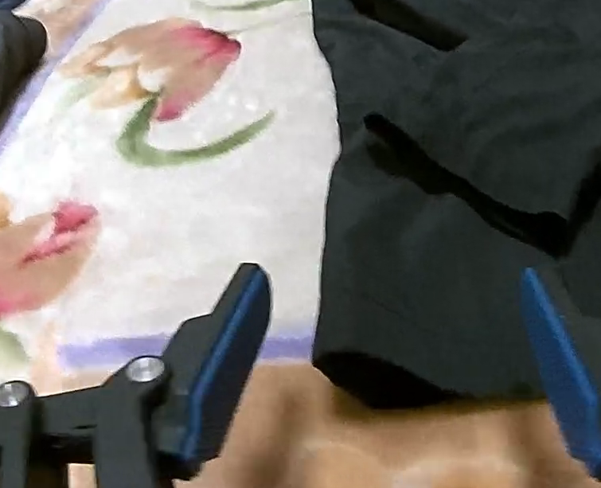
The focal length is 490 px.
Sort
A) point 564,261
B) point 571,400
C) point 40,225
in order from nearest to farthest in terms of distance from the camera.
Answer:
1. point 571,400
2. point 564,261
3. point 40,225

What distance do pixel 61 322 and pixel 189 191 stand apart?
3.56 inches

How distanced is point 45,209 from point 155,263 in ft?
0.27

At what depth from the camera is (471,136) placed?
204 mm

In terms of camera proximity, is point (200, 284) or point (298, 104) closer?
point (200, 284)

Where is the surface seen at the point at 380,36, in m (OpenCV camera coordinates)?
(0.054, -0.144, 0.316)

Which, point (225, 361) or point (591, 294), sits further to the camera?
point (591, 294)

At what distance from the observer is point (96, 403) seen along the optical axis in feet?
0.26

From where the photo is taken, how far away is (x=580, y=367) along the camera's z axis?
2.88 inches

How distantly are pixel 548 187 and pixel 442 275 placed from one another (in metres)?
0.06

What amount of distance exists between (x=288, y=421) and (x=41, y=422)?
0.284 feet

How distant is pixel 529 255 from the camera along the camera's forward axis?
17.7 cm

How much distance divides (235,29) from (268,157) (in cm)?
16.7

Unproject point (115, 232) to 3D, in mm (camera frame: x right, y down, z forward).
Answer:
(-87, -3, 218)

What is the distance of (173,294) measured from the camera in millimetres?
192

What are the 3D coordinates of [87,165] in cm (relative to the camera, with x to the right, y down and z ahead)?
(-12.1, -3.9, 25.5)

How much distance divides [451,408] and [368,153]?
0.384ft

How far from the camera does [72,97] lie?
1.015ft

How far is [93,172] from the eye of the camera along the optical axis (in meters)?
0.25

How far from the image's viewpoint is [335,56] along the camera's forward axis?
0.31 meters

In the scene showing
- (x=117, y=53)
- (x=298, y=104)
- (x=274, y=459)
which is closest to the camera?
(x=274, y=459)

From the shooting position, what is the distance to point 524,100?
0.693ft

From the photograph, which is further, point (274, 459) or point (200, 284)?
point (200, 284)
